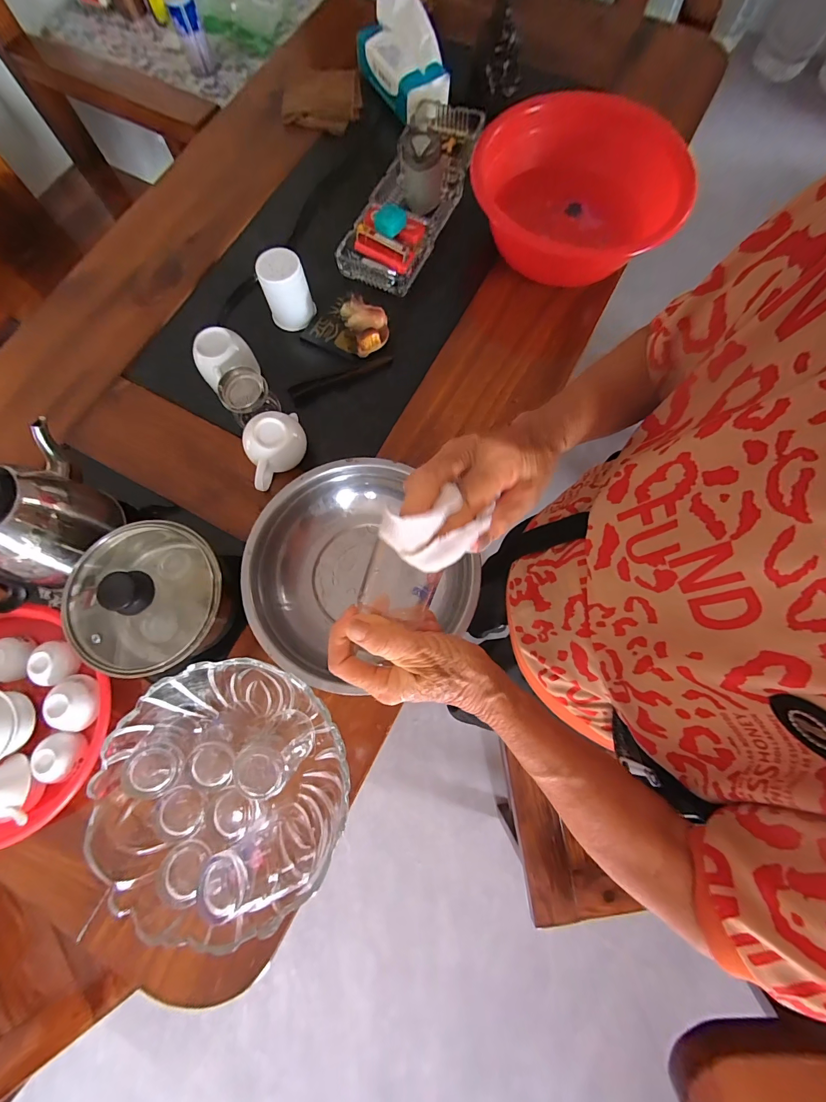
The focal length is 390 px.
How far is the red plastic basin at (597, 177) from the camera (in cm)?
59.4
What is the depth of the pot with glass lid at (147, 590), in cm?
43.0
